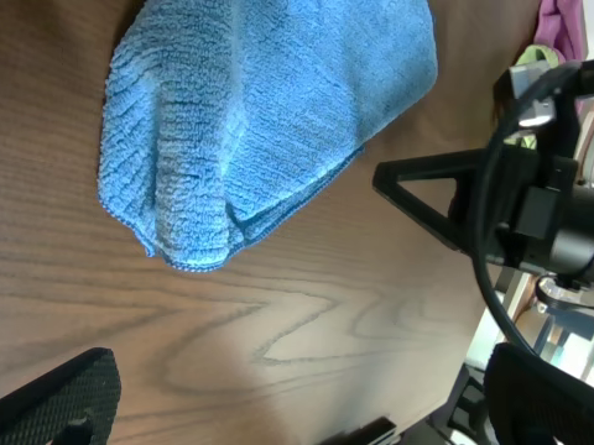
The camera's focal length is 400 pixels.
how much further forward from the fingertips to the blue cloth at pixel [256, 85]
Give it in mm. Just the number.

167

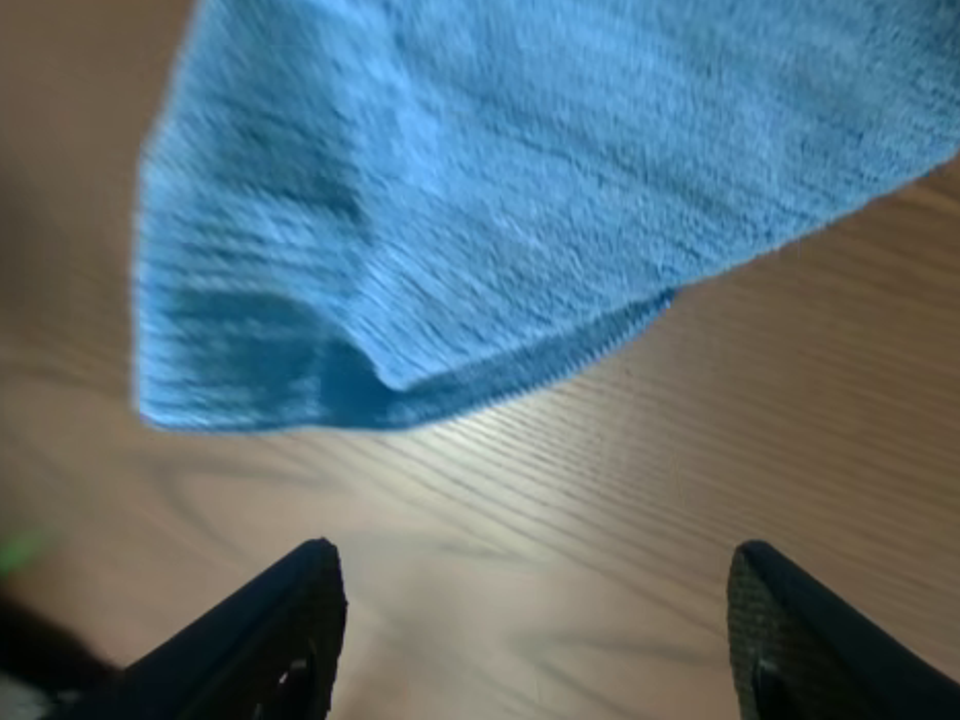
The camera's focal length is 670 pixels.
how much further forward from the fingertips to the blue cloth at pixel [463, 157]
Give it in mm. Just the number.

135

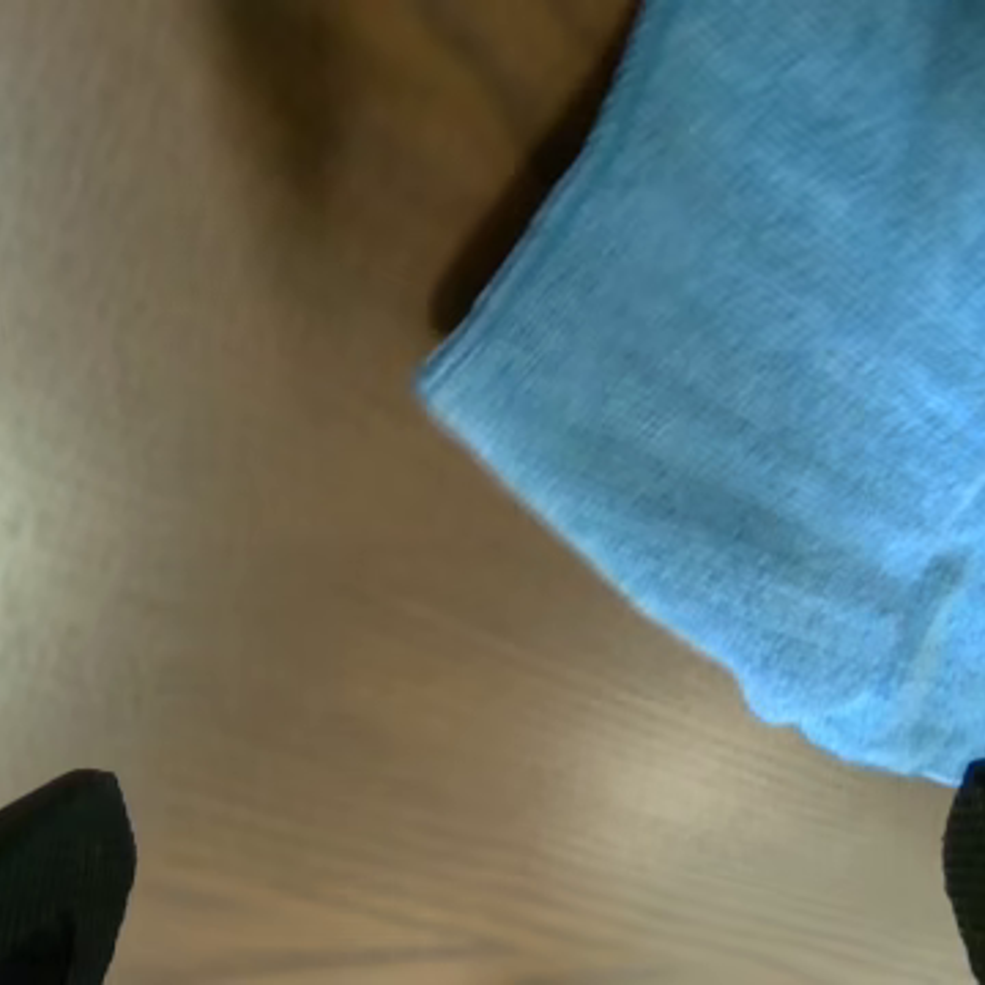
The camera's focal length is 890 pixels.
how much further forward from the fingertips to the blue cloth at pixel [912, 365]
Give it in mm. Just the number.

114

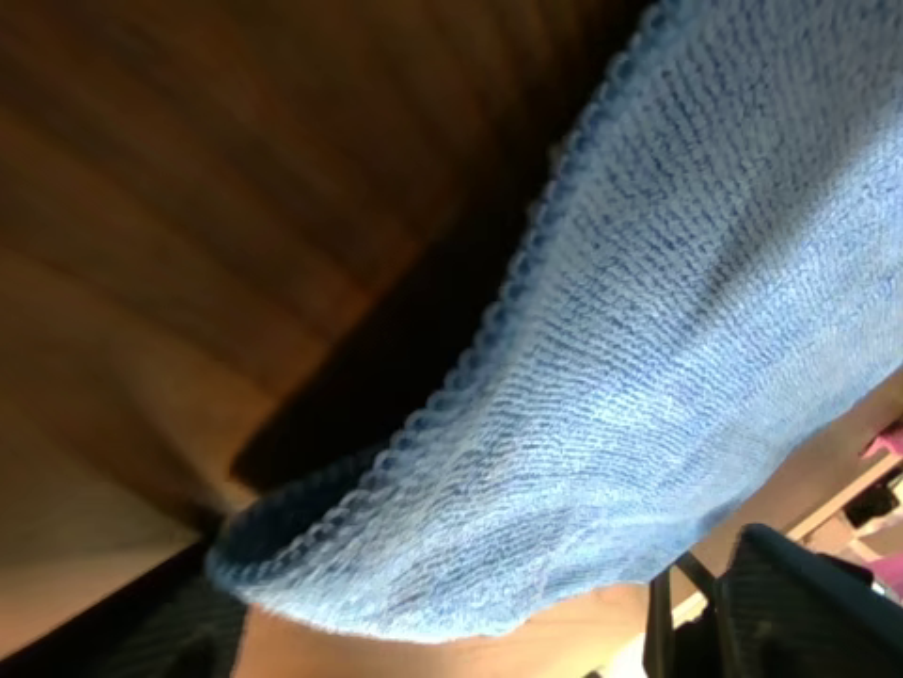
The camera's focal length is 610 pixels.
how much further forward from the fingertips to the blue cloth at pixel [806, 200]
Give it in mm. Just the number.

39

